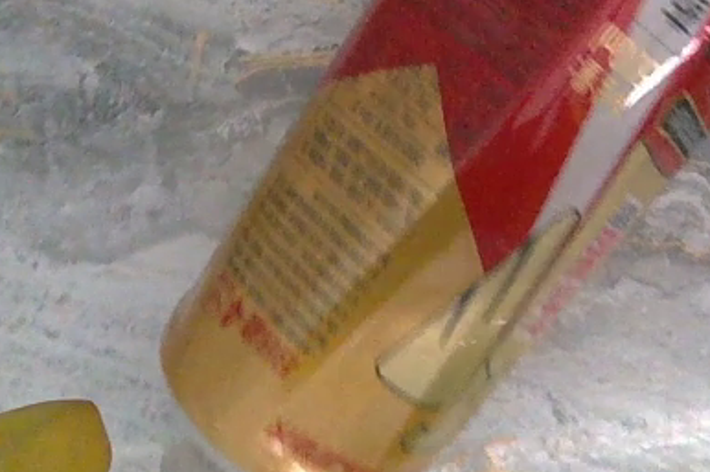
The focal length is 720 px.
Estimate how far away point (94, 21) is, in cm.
18.3
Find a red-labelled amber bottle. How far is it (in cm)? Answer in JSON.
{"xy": [477, 151], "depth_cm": 11.9}
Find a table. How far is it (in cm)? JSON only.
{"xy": [35, 96], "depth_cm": 18.5}
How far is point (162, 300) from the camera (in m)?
0.192
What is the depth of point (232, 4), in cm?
18.3
